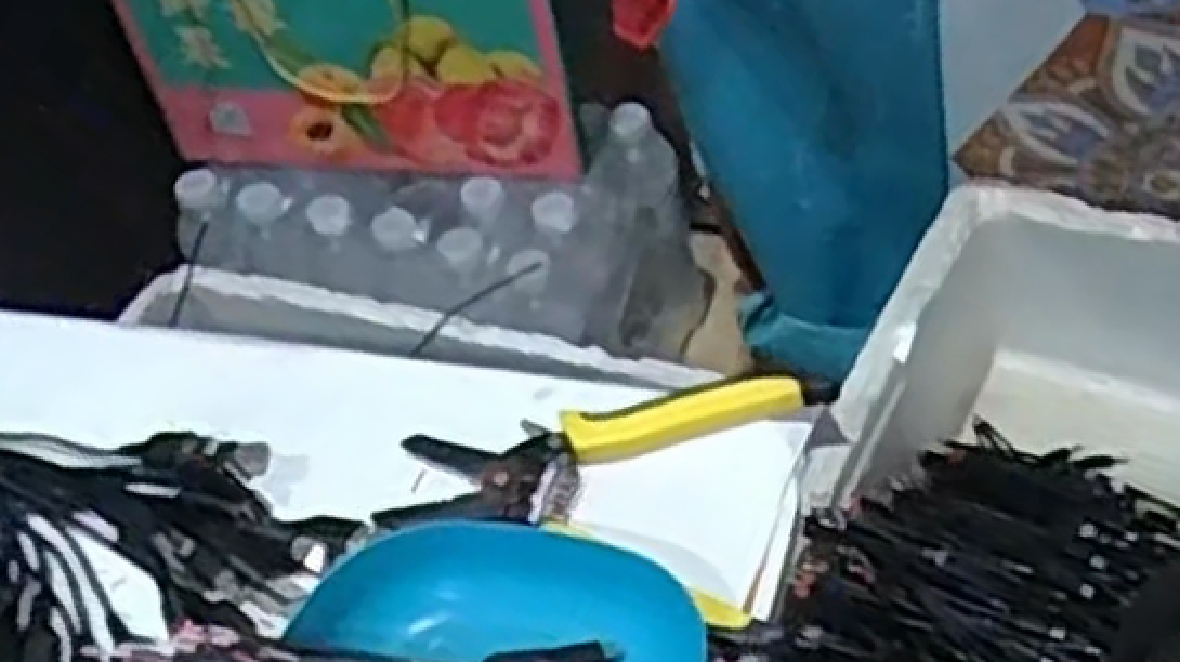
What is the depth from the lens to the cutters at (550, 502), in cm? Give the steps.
Edge pixels: (377, 513), (752, 624)
True size across the view ~ 14.0 cm
Size in the image = sqrt((752 - 377)**2 + (624 - 513)**2) = 391 px
Focal length ~ 1520 px
Distance = focal length * true size / size in the image = 1520 * 14.0 / 391 = 54.4 cm
